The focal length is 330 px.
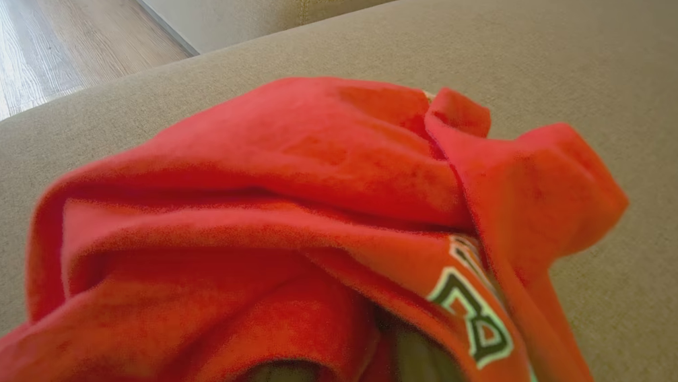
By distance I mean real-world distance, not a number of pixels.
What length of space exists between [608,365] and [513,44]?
0.290m

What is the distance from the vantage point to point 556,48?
12.57 inches

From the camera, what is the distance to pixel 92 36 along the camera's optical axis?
1088 millimetres

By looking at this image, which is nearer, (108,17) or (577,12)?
(577,12)

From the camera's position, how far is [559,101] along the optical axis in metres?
0.258

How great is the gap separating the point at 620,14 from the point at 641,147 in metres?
0.290

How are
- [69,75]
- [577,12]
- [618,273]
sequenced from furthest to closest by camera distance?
[69,75] → [577,12] → [618,273]

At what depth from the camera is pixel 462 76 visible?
273mm

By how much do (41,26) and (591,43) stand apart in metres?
1.563

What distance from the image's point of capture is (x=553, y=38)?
1.095 feet

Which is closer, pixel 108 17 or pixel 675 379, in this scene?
pixel 675 379

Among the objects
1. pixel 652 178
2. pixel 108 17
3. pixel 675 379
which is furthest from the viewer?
pixel 108 17

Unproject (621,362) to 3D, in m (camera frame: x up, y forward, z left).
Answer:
(-0.074, 0.136, -0.121)

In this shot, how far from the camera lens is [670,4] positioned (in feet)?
1.399

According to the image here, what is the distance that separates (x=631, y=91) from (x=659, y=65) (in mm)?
81

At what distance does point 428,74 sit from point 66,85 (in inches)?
41.27

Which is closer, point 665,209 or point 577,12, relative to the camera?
point 665,209

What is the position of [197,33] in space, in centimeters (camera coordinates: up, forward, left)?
(38.3, 81.5, 34.3)

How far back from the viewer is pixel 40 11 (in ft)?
3.968

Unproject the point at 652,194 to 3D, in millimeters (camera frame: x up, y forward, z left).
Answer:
(-2, 196, -195)

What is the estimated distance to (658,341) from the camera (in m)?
0.142

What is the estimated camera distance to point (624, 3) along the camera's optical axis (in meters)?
0.419

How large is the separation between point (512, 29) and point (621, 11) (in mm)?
198
